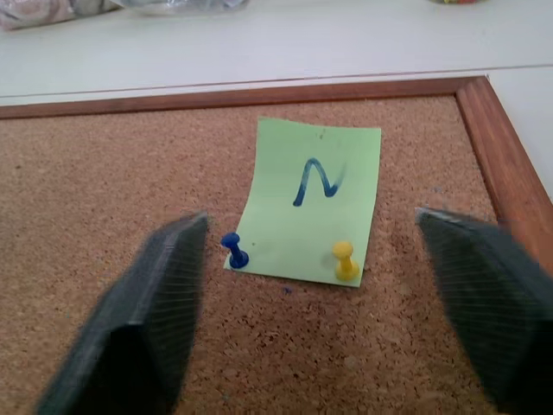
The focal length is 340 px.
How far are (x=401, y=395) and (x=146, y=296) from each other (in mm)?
71

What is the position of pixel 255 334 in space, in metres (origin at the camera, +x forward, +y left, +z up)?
(0.107, 0.005, -0.040)

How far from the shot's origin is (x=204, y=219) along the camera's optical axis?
10.1cm

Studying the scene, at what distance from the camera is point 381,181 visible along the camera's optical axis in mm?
146

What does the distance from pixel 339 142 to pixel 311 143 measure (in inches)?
0.49

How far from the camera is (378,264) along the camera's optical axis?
0.118 m

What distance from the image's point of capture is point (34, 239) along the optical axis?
0.153m

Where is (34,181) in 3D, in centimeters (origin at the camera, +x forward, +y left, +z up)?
(18.6, 13.1, 1.4)

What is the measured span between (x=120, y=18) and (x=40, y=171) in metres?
0.334

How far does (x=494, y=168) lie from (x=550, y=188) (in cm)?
2.7

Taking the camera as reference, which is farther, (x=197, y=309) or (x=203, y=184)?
(x=203, y=184)

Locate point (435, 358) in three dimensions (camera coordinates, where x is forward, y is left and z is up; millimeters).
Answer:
(94, -46, -42)

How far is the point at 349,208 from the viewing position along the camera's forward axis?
0.136 m

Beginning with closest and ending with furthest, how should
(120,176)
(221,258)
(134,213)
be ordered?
(221,258), (134,213), (120,176)

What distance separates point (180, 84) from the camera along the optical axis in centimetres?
26.3

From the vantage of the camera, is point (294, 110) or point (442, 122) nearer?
point (442, 122)

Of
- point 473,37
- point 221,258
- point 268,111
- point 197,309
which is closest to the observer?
point 197,309

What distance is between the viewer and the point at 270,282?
11.9cm

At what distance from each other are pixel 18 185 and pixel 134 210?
0.083 metres

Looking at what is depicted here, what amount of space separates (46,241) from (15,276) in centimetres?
1.8

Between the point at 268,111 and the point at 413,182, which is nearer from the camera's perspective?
the point at 413,182

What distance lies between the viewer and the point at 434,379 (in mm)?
91

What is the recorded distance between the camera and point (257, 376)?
3.86 inches
